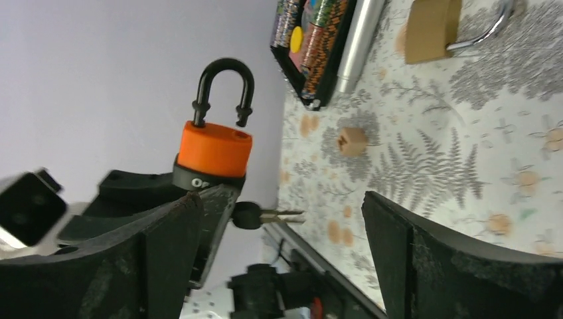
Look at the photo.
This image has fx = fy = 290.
> Looking at this photo, what's the depth of the black shackle at (228, 63)?
It's about 6.1in away.
> In this wrist-cam shot, is the black shackle at (228, 63) on the left or the right side of the fingers?
Left, no doubt.
> Find the left/right offset of the padlock at (435, 14) relative to the tips of the gripper.
5.9in to the right to line up with the padlock at (435, 14).
